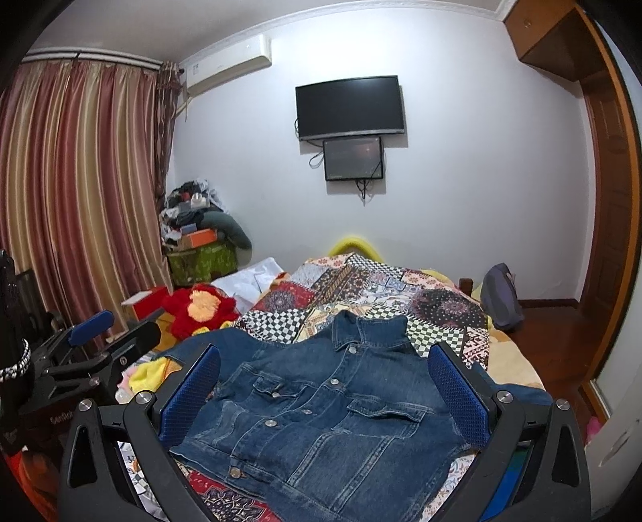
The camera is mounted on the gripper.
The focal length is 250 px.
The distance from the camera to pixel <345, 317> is 0.61 m.
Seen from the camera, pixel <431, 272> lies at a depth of 0.99 m.
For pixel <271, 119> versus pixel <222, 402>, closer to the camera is pixel <222, 402>.
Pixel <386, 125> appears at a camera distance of 1.37 m.
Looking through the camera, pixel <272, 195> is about 1.82 m away.
